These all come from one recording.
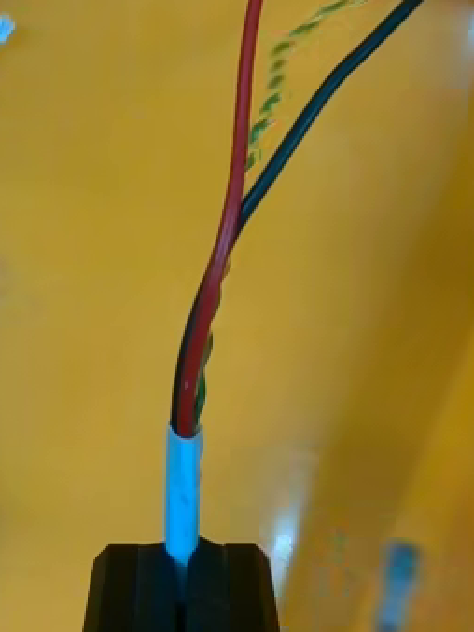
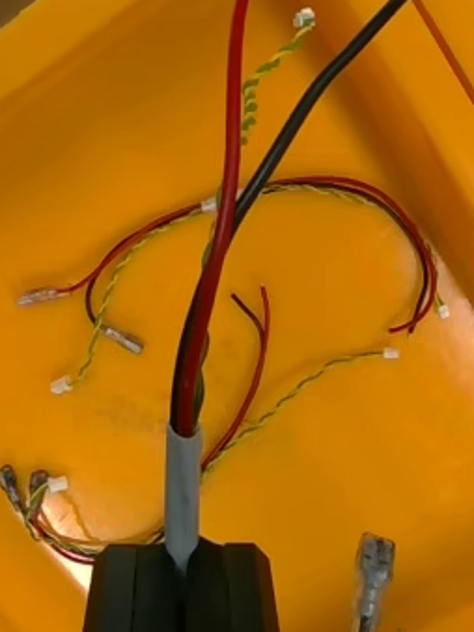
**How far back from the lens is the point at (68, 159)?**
0.275 meters

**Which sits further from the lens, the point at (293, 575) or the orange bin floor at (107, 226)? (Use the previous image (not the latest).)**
the point at (293, 575)

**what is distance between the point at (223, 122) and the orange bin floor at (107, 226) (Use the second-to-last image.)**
0.038 meters

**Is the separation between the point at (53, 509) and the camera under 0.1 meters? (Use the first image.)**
no

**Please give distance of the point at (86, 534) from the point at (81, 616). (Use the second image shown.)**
0.048 meters

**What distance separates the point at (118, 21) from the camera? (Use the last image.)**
0.202 meters

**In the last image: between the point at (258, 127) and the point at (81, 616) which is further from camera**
the point at (81, 616)

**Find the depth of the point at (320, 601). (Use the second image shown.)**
0.367 meters

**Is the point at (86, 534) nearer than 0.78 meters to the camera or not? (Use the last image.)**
yes

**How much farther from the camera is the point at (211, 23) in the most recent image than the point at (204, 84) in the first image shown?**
0.090 meters

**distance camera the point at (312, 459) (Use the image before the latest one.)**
0.211 meters

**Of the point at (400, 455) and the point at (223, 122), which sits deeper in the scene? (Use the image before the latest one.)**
the point at (400, 455)

